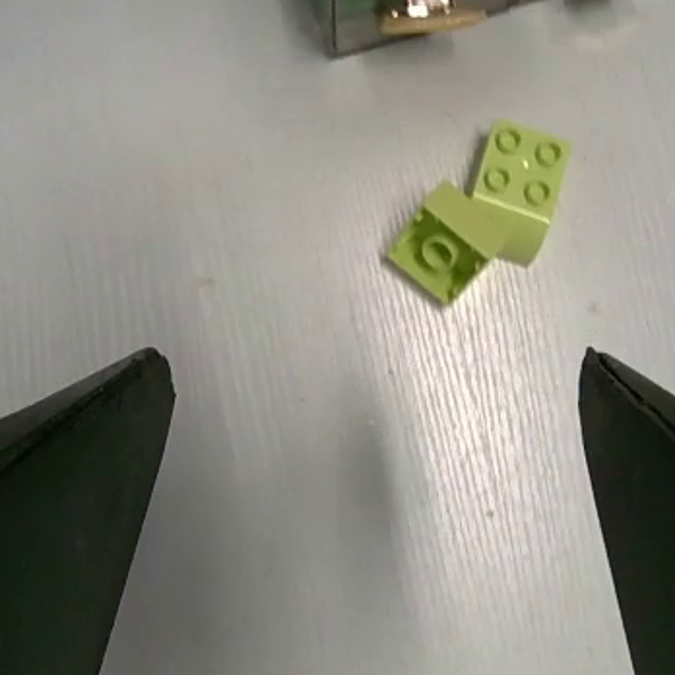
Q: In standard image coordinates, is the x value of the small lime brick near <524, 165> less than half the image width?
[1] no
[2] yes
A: 1
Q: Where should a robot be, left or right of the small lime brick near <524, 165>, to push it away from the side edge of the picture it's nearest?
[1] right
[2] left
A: 1
